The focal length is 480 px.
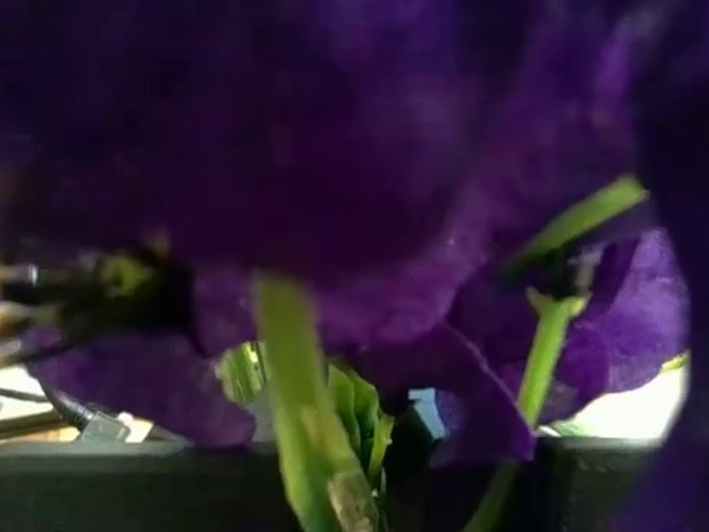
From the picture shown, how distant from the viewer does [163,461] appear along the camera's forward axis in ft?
0.112

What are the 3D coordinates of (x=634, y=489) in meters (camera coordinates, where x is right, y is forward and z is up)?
(0.021, 0.039, -0.017)

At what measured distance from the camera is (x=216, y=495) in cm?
3.5

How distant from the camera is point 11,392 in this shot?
0.345 meters

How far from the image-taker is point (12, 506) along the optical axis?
0.110 feet

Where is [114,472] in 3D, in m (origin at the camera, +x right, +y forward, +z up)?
(-0.017, 0.033, -0.015)

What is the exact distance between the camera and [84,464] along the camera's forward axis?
3.3 cm

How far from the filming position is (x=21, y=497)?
33 millimetres

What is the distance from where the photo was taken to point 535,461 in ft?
0.132

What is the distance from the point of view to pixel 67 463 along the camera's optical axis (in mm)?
32

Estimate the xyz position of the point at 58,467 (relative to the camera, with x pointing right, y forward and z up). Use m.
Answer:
(-0.021, 0.032, -0.015)

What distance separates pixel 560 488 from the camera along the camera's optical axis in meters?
0.038
